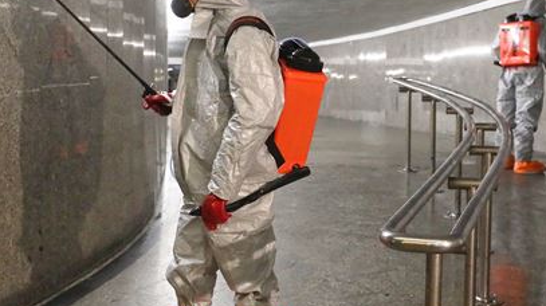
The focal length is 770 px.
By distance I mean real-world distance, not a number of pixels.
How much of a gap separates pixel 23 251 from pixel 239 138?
68.4 inches

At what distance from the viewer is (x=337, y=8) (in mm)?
14050

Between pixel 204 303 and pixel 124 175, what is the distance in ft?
8.38

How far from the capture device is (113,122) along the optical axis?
526 centimetres

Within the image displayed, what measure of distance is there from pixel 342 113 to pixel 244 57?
68.5 ft

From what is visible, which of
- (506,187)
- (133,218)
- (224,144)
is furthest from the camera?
(506,187)

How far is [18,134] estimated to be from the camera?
387 centimetres

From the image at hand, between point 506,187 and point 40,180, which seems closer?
point 40,180

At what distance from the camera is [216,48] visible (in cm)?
305

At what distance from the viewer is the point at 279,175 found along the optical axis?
10.2 feet

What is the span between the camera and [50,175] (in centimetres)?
420

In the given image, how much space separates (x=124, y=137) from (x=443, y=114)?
10973 millimetres

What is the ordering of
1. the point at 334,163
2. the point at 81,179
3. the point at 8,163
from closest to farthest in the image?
the point at 8,163, the point at 81,179, the point at 334,163

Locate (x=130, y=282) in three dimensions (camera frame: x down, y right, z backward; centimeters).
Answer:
(80, -88, -474)

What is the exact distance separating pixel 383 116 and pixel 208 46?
16.9 m

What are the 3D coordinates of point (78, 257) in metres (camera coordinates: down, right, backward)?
(0.63, -1.19, -4.69)

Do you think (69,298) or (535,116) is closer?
(69,298)

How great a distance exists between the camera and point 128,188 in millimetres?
5678

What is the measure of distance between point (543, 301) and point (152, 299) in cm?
224

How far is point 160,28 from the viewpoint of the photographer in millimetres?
8156

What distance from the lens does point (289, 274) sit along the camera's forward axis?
16.2 ft

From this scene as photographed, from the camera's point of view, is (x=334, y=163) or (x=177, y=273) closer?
(x=177, y=273)

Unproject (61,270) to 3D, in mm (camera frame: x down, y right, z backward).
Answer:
(677, -1223, -4437)
